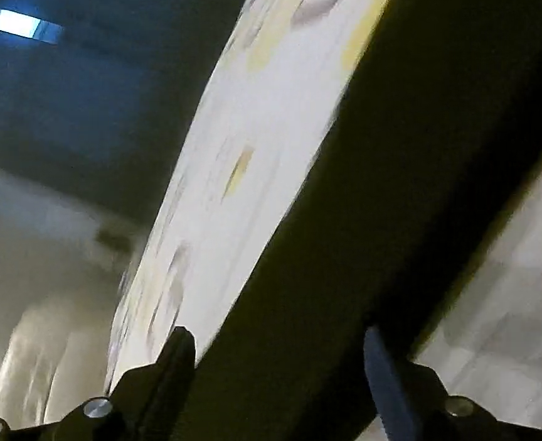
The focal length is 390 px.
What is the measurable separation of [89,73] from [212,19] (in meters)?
1.080

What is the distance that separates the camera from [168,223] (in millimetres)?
1104

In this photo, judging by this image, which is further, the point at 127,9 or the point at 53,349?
the point at 127,9

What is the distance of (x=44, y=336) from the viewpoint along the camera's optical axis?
1.736 m

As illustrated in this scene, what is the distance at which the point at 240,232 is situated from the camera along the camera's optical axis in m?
0.398

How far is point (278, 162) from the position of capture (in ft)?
1.160

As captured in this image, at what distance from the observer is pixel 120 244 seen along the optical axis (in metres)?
3.004

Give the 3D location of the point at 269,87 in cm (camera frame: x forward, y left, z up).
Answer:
(48.9, 0.3, 17.6)

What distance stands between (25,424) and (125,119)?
2394 millimetres

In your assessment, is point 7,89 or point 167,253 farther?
point 7,89

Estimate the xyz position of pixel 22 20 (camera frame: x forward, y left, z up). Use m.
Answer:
(2.399, 2.072, 1.680)

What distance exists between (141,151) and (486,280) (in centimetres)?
320.1

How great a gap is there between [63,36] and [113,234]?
1.738 metres

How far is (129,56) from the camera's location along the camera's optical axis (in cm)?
274.2

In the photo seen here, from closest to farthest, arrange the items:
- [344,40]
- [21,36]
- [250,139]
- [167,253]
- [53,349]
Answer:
[344,40]
[250,139]
[167,253]
[53,349]
[21,36]

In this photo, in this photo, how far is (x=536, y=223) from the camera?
11.6 centimetres

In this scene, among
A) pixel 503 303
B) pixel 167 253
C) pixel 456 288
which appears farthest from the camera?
pixel 167 253

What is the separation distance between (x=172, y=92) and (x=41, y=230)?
1717mm

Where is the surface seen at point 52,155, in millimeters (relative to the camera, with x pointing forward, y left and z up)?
(2900, 1875, 572)

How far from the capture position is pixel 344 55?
0.290 m

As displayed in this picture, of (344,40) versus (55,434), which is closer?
(55,434)

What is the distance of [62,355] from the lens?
166.3 centimetres

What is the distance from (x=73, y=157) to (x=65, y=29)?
1090 millimetres
